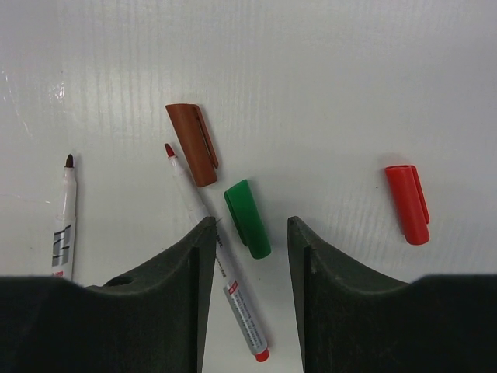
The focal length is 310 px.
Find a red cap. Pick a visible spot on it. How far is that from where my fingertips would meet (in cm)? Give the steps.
Where the fingertips would meet: at (251, 223), depth ≈ 15.0 cm
Red cap: at (402, 178), depth ≈ 14.1 cm
Forward = object depth - fingertip depth = 14.1 - 15.0 = -0.9 cm
Right of the fingertips ≈ 7.0 cm
Down from the fingertips ≈ -2.2 cm
Distance = √(forward² + right² + down²) = √((-0.9)² + 7.0² + (-2.2)²) = 7.4 cm
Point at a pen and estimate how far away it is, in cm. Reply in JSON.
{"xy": [238, 301], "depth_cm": 16.8}
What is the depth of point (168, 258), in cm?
9.3
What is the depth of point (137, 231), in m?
0.169
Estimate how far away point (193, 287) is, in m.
0.090
